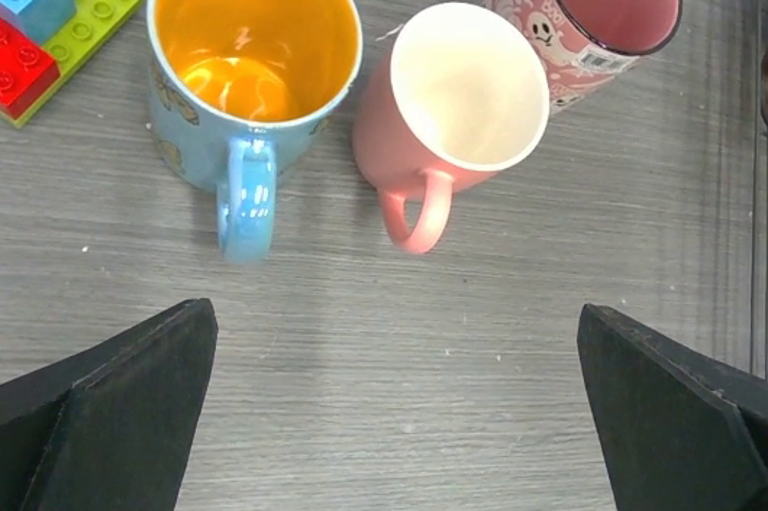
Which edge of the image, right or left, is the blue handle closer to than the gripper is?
left
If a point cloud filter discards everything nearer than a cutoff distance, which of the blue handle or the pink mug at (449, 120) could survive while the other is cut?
the pink mug
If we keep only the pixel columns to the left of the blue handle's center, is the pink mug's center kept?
no
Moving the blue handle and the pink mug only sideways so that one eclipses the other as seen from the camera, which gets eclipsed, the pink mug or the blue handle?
the pink mug
